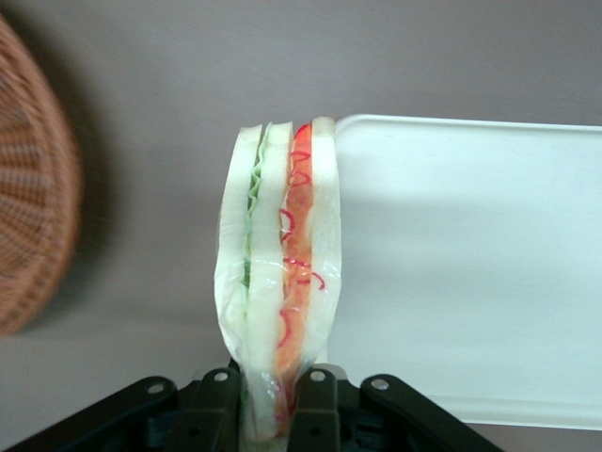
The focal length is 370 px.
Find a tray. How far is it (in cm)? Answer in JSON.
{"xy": [470, 264], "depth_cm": 30.5}
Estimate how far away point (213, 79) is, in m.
0.275
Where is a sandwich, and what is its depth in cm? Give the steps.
Pixel: (279, 278)
Edges: (214, 284), (340, 284)
Size in the image = 340 − 214 = 126 px
Actual size ≈ 4.7 cm
Distance from the camera = focal length × actual size / size in the image = 370 × 4.7 / 126 = 13.8 cm
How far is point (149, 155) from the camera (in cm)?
28.9
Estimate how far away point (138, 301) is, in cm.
32.2
